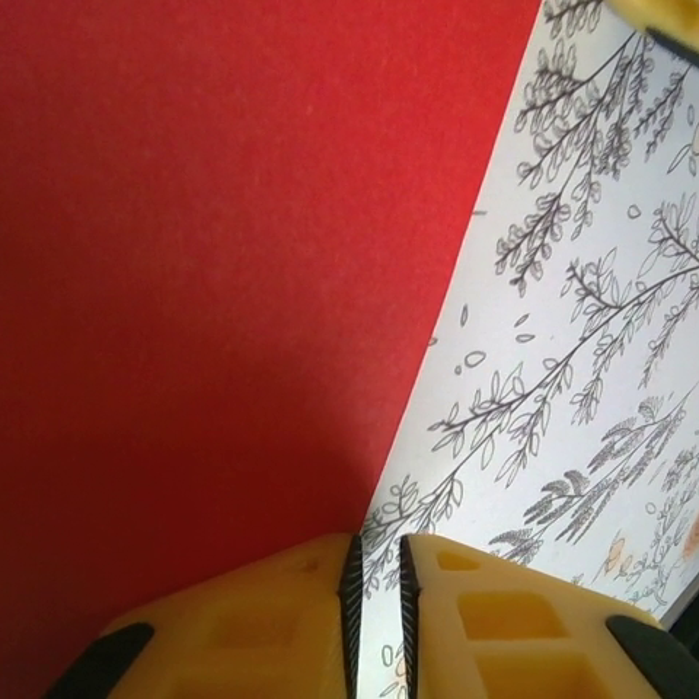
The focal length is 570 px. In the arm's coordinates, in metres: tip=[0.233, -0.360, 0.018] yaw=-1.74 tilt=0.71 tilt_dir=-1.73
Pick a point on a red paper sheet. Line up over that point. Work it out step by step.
Red paper sheet: at (184, 214)
Going straight down, the gripper lands at: (365, 545)
Offset right in the image: about -0.023 m
Offset up in the image: about 0.060 m
Image right, in the arm's axes = (cos(yaw), sin(yaw)) = (cos(-1.74), sin(-1.74)) = (-0.168, -0.986)
Image up, in the arm's axes = (-sin(yaw), cos(yaw)) = (0.986, -0.168)
Move = offset right * image right + offset up * image up = -0.023 * (-0.168, -0.986) + 0.060 * (0.986, -0.168) = (0.063, 0.013) m
Goal = tip + move = (0.233, -0.360) + (0.063, 0.013) = (0.296, -0.347) m
Length of the move = sqrt(0.063^2 + 0.013^2) = 0.064 m
Lined up already (within 0.02 m)? 0.064 >= 0.02, so no
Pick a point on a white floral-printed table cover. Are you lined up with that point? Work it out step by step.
White floral-printed table cover: at (621, 382)
Going straight down, the gripper lands at: (365, 545)
Offset right in the image: about 0.082 m
Offset up in the image: about 0.002 m
Image right, in the arm's axes = (cos(yaw), sin(yaw)) = (cos(-1.74), sin(-1.74)) = (-0.168, -0.986)
Image up, in the arm's axes = (-sin(yaw), cos(yaw)) = (0.986, -0.168)
Move = offset right * image right + offset up * image up = 0.082 * (-0.168, -0.986) + 0.002 * (0.986, -0.168) = (-0.012, -0.081) m
Goal = tip + move = (0.233, -0.360) + (-0.012, -0.081) = (0.221, -0.441) m
Length of the move = sqrt((-0.012)^2 + (-0.081)^2) = 0.082 m
Lined up (within 0.02 m)? 0.082 >= 0.02, so no
